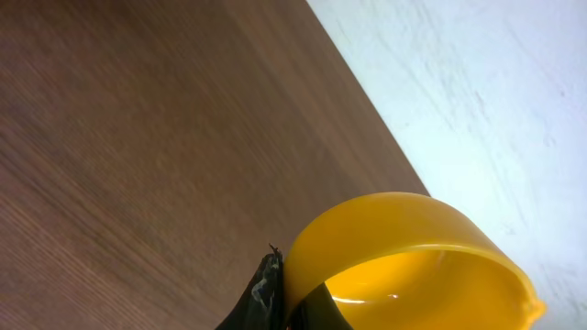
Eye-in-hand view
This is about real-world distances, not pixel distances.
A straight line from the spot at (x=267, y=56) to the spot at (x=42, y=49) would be 23 cm long.
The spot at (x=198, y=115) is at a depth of 31 cm.
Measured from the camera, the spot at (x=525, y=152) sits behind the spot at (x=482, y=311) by 32 cm.
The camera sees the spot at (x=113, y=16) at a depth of 28 cm.
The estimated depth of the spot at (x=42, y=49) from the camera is 24 cm.
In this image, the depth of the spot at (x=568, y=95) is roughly 36 cm.
